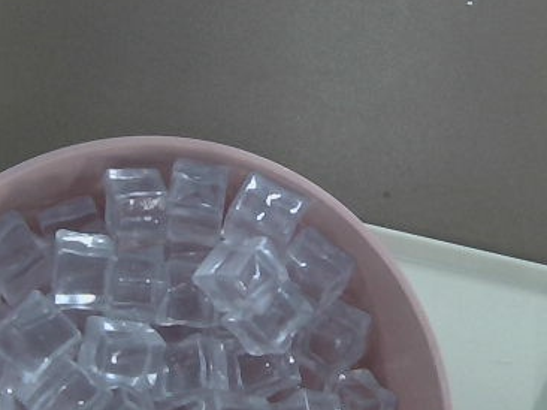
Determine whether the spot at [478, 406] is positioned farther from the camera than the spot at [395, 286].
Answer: yes
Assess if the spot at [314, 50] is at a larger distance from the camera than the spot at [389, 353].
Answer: yes
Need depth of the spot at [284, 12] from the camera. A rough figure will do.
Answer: around 38 cm
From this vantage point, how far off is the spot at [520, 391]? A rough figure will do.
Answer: around 33 cm
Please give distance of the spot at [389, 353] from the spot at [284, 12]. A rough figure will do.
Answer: around 20 cm
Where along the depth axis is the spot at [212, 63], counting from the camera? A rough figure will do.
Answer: around 36 cm
